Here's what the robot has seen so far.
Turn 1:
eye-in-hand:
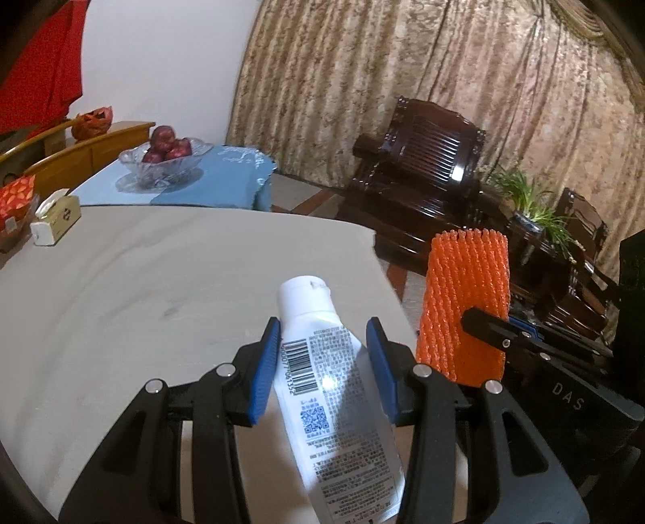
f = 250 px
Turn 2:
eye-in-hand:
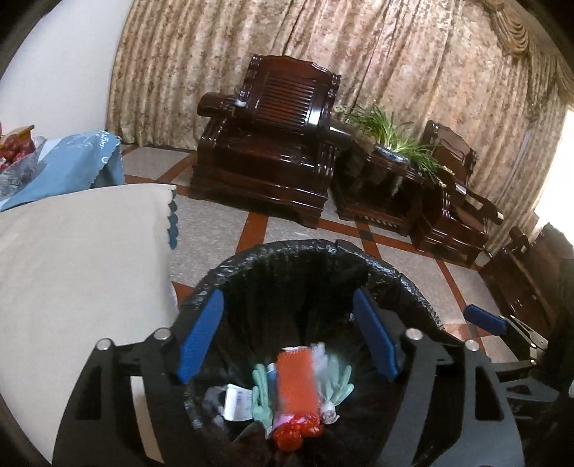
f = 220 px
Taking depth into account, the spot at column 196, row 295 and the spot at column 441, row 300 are 1.42 m apart.
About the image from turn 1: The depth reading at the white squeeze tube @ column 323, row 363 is 0.10 m.
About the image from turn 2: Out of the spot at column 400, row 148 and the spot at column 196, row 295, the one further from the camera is the spot at column 400, row 148.
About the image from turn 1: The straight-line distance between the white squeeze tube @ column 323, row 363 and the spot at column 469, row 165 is 1.88 m.
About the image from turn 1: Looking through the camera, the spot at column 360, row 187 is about 1.27 m away.
